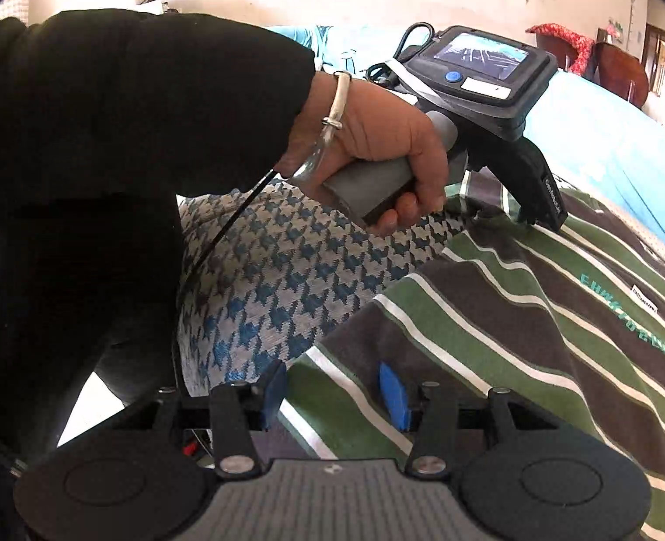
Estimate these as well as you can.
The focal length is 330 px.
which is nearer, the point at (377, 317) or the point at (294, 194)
The point at (377, 317).
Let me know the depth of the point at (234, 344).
18.7 cm.
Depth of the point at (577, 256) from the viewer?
24.6 cm.
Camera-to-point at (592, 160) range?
36.8 cm.
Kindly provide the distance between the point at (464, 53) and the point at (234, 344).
25.1 cm.
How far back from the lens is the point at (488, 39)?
17.6 cm.
